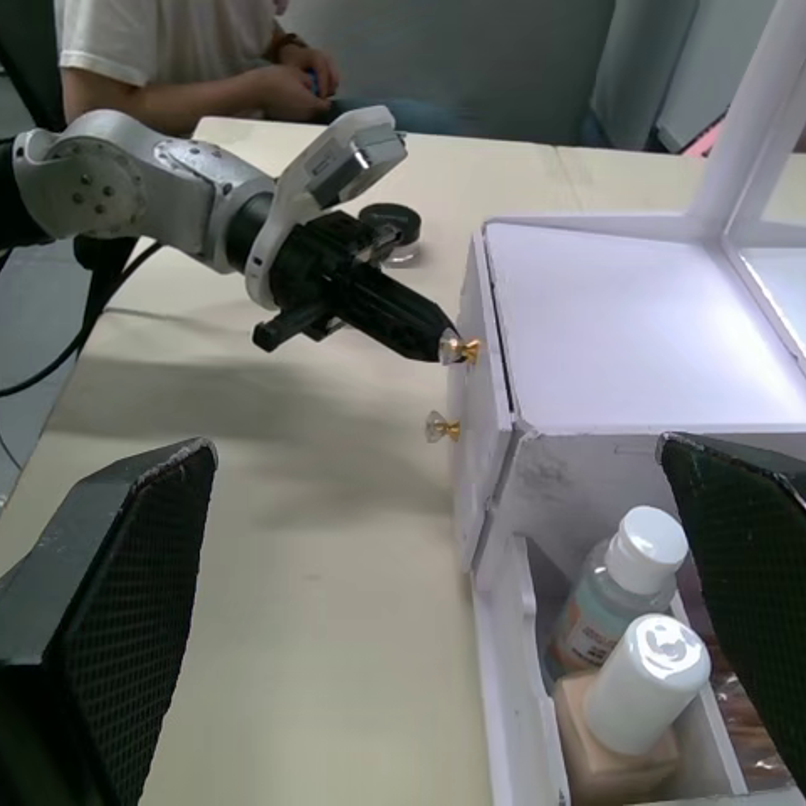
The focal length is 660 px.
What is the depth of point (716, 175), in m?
0.343
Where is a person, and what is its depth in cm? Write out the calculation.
Location: (205, 51)
Edges: (59, 68), (334, 68)
Size in the image = 334 - 59 = 275 px
Actual size ~ 40.6 cm
Depth = focal length * actual size / size in the image = 660 * 40.6 / 275 = 97.4 cm
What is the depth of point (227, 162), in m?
0.355
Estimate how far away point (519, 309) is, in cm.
28.8
